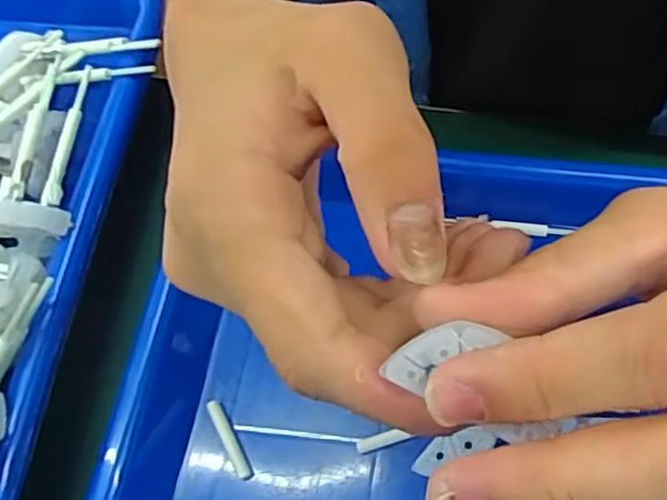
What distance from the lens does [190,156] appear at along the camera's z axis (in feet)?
0.538

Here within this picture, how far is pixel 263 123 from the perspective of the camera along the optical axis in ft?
0.537

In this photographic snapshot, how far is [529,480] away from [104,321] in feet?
0.763

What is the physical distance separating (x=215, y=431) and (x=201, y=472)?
0.053 feet

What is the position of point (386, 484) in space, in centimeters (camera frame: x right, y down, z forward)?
(2.2, 9.1, 25.8)

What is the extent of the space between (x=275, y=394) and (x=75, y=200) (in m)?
0.112

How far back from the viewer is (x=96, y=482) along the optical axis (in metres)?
0.256

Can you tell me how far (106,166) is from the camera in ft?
1.028

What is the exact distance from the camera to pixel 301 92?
17.3cm

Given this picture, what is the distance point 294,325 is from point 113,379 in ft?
0.615

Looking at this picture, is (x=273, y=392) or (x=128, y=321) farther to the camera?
(x=128, y=321)

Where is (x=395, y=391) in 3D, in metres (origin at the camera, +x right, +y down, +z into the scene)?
(0.014, 0.031, 0.145)

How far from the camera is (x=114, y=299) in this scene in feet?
1.034

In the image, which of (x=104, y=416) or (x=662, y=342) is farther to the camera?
(x=104, y=416)

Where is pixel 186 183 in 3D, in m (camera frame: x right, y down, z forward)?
(-0.030, -0.014, 0.162)

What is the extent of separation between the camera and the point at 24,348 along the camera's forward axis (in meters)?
0.280

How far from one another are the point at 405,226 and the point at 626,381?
59 mm

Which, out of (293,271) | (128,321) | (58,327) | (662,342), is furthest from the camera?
(128,321)

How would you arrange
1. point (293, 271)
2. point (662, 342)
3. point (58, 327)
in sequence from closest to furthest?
point (662, 342) < point (293, 271) < point (58, 327)

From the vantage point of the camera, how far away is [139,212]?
1.075 feet

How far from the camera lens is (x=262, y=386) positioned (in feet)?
0.946

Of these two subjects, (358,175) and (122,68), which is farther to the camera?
(122,68)

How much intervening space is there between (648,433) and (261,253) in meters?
0.088
